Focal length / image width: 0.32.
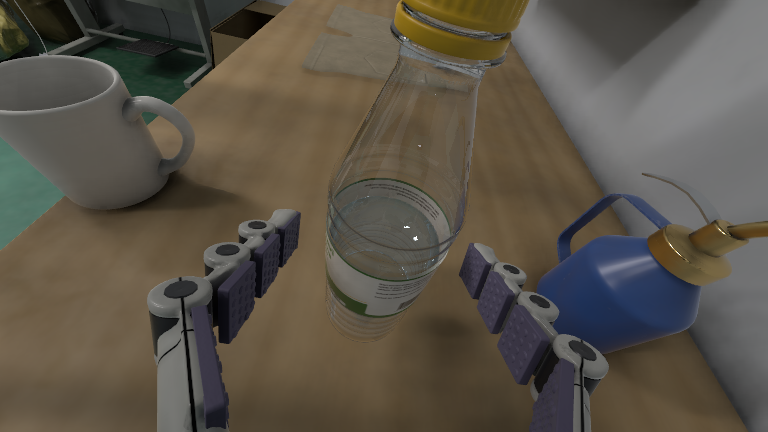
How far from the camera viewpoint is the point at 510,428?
18.9cm

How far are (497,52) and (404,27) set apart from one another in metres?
0.02

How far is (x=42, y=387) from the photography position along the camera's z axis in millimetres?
160

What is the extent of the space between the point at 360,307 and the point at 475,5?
0.444 feet

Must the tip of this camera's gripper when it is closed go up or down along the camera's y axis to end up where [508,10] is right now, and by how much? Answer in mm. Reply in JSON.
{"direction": "up", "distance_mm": 65}

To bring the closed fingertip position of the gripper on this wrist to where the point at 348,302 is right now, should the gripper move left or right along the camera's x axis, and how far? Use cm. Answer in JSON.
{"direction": "left", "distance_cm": 2.0}

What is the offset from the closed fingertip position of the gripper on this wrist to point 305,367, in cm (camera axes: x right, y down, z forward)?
(-5.5, 8.6, 4.2)

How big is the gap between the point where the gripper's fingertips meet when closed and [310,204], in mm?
156

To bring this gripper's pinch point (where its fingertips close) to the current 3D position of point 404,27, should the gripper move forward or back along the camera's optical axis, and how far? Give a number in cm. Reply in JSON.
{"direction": "back", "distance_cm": 8.1}

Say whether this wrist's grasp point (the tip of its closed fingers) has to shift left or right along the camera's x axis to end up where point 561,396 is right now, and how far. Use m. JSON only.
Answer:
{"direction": "right", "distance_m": 0.046}

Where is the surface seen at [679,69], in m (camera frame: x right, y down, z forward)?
(0.350, -0.173, 0.322)

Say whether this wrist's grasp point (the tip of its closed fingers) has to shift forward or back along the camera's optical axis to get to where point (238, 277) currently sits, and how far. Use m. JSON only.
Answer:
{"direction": "back", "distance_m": 0.060}

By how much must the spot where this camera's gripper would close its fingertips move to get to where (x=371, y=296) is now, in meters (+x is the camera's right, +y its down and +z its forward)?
(-0.006, 0.020, -0.014)

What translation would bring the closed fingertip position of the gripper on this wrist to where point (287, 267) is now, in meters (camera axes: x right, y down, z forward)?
(-0.083, 0.025, 0.085)

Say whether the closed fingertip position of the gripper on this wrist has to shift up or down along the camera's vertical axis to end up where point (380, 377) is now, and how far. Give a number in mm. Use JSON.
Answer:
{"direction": "down", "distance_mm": 96}

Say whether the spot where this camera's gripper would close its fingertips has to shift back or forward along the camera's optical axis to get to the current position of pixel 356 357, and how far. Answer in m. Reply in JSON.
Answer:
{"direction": "forward", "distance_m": 0.051}

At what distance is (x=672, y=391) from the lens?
8.85 inches

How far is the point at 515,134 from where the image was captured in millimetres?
447

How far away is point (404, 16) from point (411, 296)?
0.12 m

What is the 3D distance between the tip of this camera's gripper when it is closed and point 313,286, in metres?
0.11
